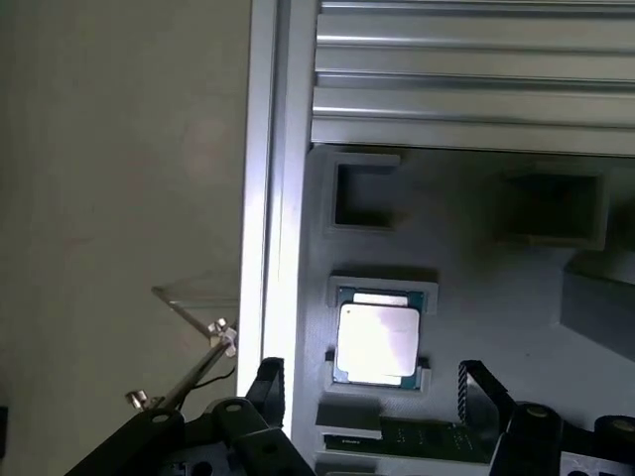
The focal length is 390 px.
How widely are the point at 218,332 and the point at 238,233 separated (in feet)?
1.226

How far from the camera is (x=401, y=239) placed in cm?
21.4

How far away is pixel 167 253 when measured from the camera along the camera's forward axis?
104.1cm

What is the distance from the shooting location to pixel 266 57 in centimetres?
21.7

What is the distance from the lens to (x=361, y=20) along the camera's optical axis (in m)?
0.214

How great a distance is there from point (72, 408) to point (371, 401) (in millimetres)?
1203

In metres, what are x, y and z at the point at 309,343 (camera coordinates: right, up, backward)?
(-0.005, -0.058, -0.223)

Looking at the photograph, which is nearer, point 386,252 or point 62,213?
point 386,252

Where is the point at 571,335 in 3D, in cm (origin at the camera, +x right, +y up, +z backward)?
(13.9, -5.1, -21.1)

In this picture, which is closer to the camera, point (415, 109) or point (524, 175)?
point (524, 175)

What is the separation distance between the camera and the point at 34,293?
108.3 cm

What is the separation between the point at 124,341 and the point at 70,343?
0.161 m

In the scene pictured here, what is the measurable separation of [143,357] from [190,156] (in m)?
0.564

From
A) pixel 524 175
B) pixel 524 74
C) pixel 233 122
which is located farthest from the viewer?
pixel 233 122

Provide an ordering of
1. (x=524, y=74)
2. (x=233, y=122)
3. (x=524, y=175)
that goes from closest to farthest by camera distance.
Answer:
(x=524, y=175), (x=524, y=74), (x=233, y=122)

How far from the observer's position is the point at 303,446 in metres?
0.228

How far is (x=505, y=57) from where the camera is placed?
0.686 ft

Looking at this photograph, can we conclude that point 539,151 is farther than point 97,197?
No

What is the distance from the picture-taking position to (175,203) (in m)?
1.033

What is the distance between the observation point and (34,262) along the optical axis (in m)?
1.077

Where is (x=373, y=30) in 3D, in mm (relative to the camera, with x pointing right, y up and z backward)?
(31, 117, -213)

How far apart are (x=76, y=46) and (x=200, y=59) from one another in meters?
0.342

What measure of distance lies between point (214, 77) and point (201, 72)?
3.7cm
